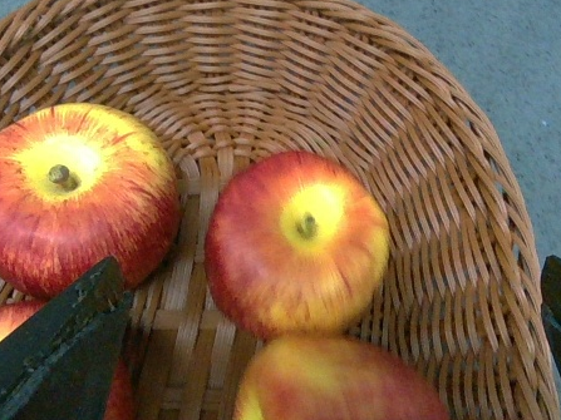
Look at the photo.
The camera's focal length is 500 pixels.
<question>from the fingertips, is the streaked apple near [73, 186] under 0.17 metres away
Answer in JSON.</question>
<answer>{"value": true}</answer>
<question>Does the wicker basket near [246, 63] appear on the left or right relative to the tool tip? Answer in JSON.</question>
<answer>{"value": "left"}</answer>
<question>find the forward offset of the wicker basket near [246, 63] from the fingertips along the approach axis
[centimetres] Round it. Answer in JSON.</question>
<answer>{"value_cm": 17}</answer>
